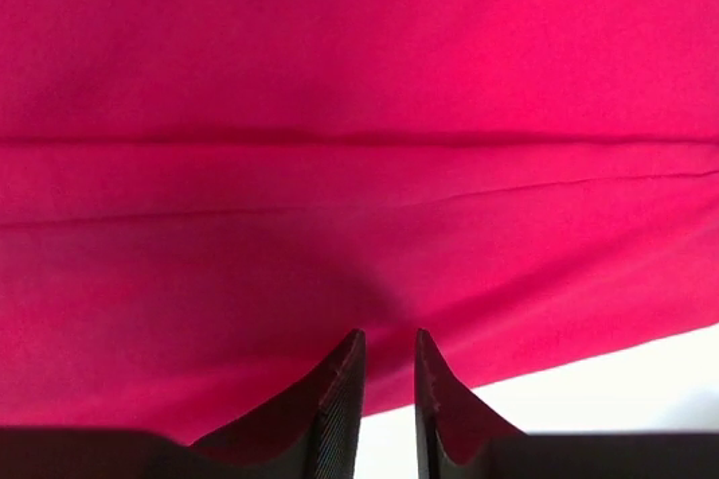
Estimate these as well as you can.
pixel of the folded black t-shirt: not in the image
pixel of the magenta t-shirt: (409,154)
